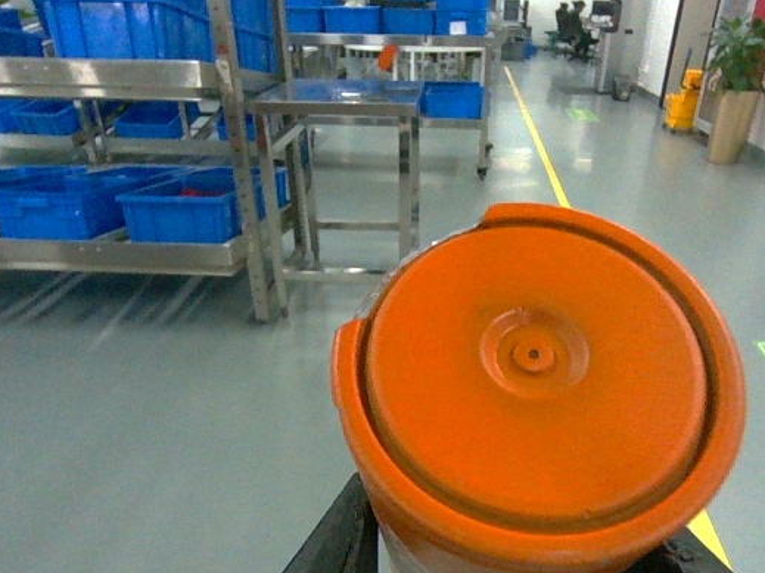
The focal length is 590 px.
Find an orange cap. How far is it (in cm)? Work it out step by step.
Pixel: (540, 385)
Opposite edges: (439, 243), (639, 554)
Size in the image = sqrt((639 - 439)^2 + (554 - 243)^2) = 370 px
Physical size: about 4.2 cm
Distance = focal length * physical size / size in the image = 590 * 4.2 / 370 = 6.7 cm
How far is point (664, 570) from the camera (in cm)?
7.3
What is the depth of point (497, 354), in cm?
6.6
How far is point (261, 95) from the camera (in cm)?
197.8
